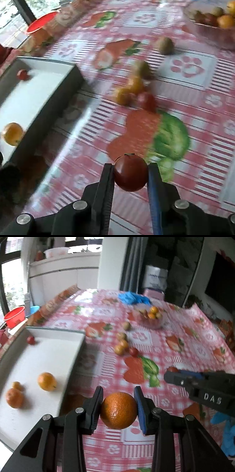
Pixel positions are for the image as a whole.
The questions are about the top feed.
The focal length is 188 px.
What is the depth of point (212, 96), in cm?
20.8
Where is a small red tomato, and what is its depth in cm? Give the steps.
Location: (129, 172)
Opposite edges: (130, 153), (130, 191)
Apparent size = 191 − 153 = 38 px
Real size ≈ 2.5 cm
Distance = focal length × real size / apparent size = 188 × 2.5 / 38 = 12.4 cm
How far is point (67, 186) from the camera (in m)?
0.20
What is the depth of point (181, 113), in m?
0.21
